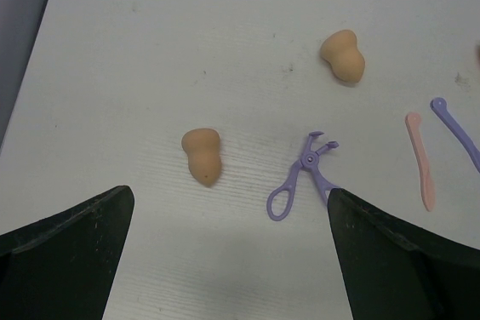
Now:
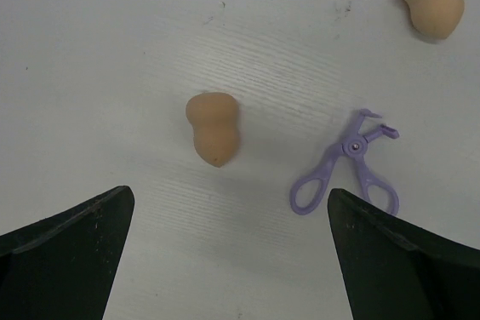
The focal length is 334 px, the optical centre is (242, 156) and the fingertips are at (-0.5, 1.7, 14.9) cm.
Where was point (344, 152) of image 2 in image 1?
[302, 165]
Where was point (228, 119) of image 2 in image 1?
[214, 146]
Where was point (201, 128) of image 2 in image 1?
[194, 153]
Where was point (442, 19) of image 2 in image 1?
[352, 69]
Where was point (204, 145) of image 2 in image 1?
[197, 165]
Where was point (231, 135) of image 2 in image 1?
[216, 159]
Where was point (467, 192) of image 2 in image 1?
[401, 189]
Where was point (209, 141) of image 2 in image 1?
[201, 161]
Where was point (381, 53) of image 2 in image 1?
[318, 95]
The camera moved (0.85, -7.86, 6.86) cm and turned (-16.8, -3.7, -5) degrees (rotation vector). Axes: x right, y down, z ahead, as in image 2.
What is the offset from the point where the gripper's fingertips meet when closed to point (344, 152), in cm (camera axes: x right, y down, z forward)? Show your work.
Same point in image 1: (302, 165)
Lens distortion: small
With the camera's turn undone = (302, 165) rotated by (16.8, 3.7, 5) degrees = (330, 71)
Shift in y = 71 - 152 = -81 px
Pixels from centre = 71 - 156 = -85 px
Depth = (focal length * move down - pixels from centre * move ahead) / shift = (334 * (-7.86) - (-85) * 6.86) / (-81) = (-2625.24 - (-583.1)) / (-81) = -2042.14 / (-81) = 25.2 cm
Right of the camera = (x - centre x) * depth / focal length = (344 - 242) * 25.2 / 334 = 7.7 cm
Down from the camera = (y - centre y) * depth / focal length = (152 - 156) * 25.2 / 334 = -0.3 cm
From the fingertips = (right, down, depth) - fingertips = (7.7, -0.3, 25.2) - (-0.5, 1.7, 14.9) = (8.2, -2.0, 10.3) cm
Between the fingers? no
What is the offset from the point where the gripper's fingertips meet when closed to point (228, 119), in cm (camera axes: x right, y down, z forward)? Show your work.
Same point in image 1: (214, 146)
Lens distortion: small
With the camera's turn undone = (214, 146) rotated by (16.8, 3.7, 5) degrees = (240, 43)
Shift in y = 43 - 119 = -76 px
Pixels from centre = 43 - 156 = -113 px
Depth = (focal length * move down - pixels from centre * move ahead) / shift = (334 * (-7.86) - (-113) * 6.86) / (-76) = (-2625.24 - (-775.18)) / (-76) = -1850.06 / (-76) = 24.3 cm
Right of the camera = (x - centre x) * depth / focal length = (228 - 242) * 24.3 / 334 = -1.0 cm
Down from the camera = (y - centre y) * depth / focal length = (119 - 156) * 24.3 / 334 = -2.7 cm
From the fingertips = (right, down, depth) - fingertips = (-1.0, -2.7, 24.3) - (-0.5, 1.7, 14.9) = (-0.5, -4.4, 9.4) cm
Between the fingers? no
